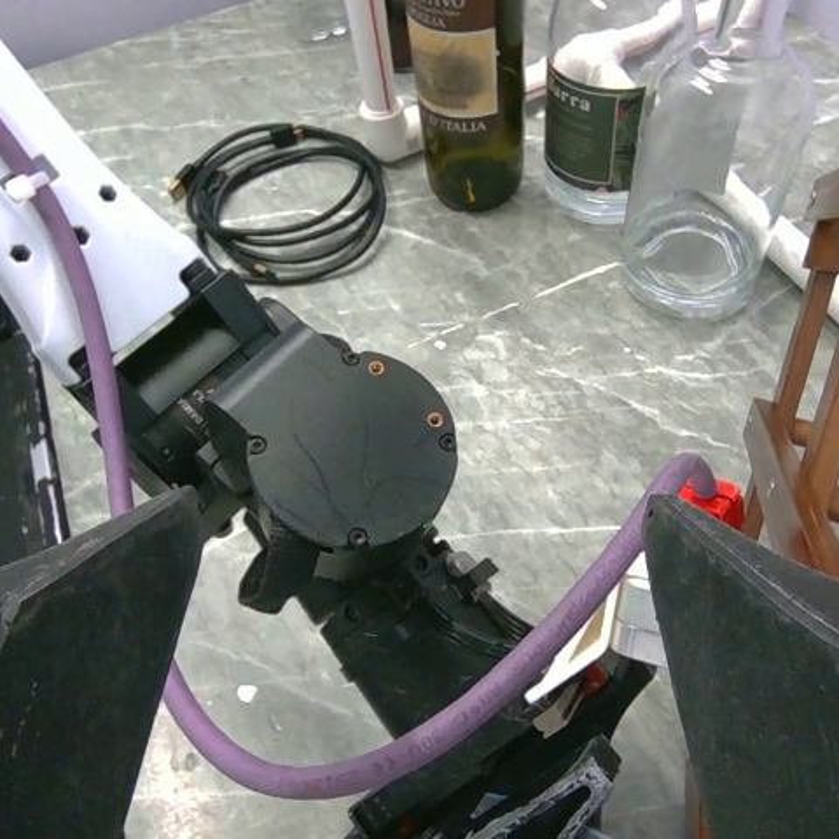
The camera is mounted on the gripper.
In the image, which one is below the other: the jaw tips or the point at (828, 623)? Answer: the point at (828, 623)
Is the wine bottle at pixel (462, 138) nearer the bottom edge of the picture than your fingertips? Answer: no
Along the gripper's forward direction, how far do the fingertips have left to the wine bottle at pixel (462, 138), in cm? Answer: 39.8
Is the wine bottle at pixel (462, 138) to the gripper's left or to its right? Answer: right
